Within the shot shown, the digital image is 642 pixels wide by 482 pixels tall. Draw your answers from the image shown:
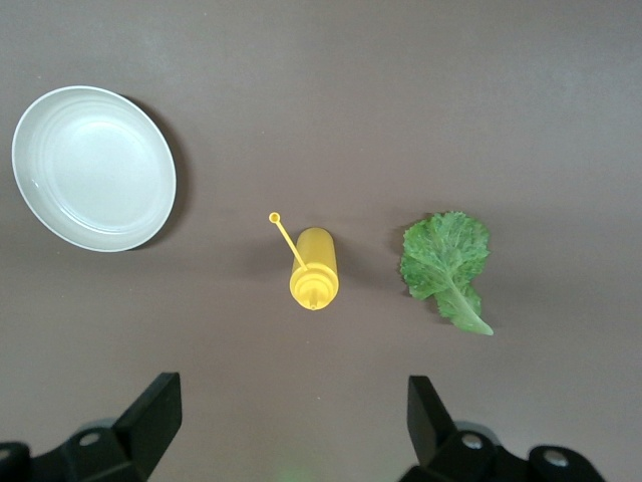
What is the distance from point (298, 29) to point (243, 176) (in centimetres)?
18.0

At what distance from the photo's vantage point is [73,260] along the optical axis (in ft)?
1.726

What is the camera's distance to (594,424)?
0.583m

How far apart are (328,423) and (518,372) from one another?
0.956ft

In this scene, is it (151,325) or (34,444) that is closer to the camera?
(151,325)

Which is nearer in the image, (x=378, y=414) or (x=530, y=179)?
(x=530, y=179)

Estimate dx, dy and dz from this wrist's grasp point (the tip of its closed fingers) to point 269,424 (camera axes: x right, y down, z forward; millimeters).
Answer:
(-73, 222, 435)

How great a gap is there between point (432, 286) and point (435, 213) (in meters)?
0.095

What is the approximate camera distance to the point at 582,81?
44.3 cm

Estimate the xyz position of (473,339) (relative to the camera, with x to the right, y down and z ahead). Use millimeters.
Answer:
(213, 137, 546)

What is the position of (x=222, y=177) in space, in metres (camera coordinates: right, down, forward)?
(-0.127, -0.082, 0.487)

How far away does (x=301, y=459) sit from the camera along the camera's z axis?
0.618 meters

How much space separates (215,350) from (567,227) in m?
0.507

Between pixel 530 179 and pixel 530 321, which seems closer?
pixel 530 179

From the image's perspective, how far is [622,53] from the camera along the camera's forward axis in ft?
1.424

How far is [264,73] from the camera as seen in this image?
0.450 m

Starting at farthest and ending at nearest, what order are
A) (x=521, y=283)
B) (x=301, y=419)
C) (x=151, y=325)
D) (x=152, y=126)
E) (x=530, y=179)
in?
(x=301, y=419), (x=151, y=325), (x=521, y=283), (x=530, y=179), (x=152, y=126)

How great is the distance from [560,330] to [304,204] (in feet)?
1.303

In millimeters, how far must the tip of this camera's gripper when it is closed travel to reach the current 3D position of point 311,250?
260

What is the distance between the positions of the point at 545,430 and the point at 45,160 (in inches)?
31.26

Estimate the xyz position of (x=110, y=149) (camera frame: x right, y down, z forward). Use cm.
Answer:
(-26.2, -11.5, 47.4)

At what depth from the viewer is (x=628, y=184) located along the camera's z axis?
47.6 centimetres

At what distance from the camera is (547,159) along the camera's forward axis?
470 millimetres

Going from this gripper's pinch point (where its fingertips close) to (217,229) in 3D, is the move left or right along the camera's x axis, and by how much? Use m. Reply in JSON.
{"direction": "left", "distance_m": 0.128}

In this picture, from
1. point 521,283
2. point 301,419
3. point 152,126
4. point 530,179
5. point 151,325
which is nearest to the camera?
point 152,126

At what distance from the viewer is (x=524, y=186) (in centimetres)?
48.1

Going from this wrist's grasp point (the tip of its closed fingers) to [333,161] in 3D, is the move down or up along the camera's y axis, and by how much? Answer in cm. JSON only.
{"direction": "up", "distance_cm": 16.0}
